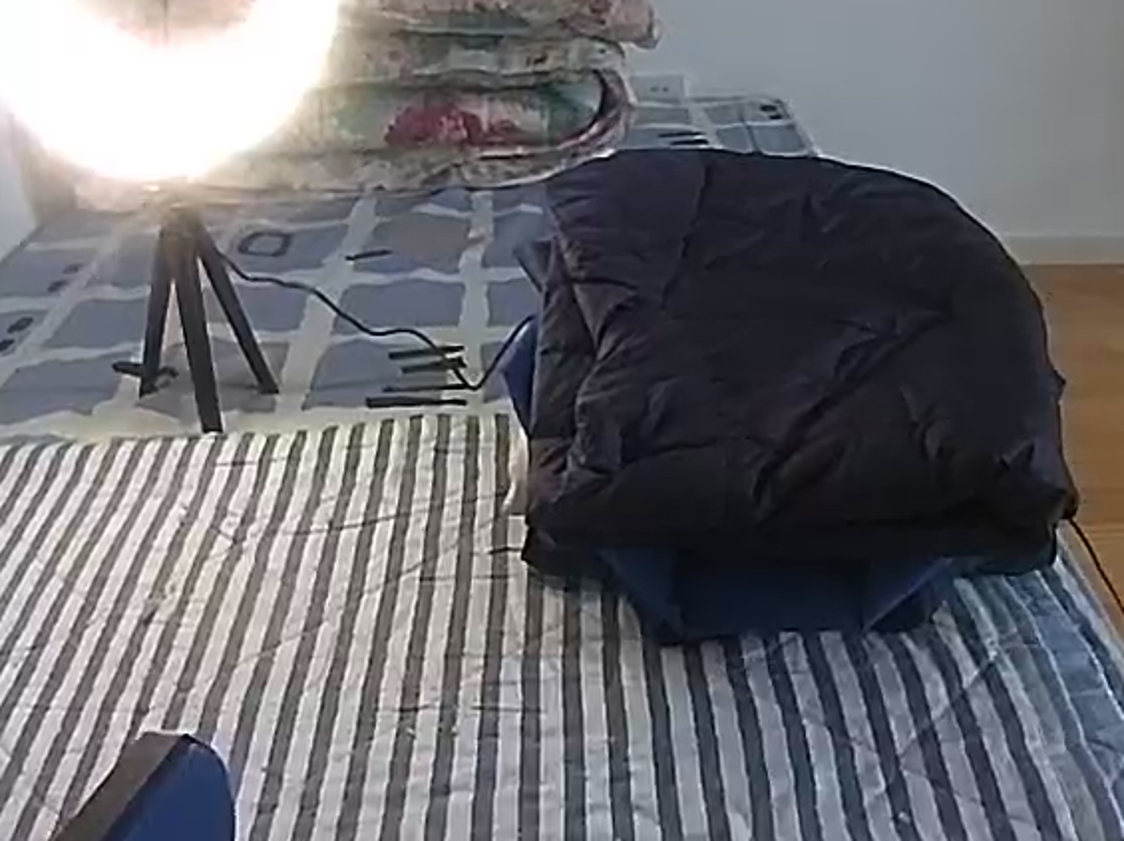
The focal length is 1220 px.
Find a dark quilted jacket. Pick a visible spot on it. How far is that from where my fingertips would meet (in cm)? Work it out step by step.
Where the fingertips would meet: at (742, 719), depth ≈ 12.9 cm
Dark quilted jacket: at (790, 358), depth ≈ 65.6 cm
Forward = object depth − fingertip depth = 65.6 − 12.9 = 52.7 cm
Right of the fingertips ≈ 3.0 cm
Down from the fingertips ≈ -5.0 cm
Straight-line distance = √(forward² + right² + down²) = √(52.7² + 3.0² + (-5.0)²) = 53.0 cm
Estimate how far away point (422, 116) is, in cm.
134.5
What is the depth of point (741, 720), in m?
0.59
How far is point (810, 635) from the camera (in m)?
0.65
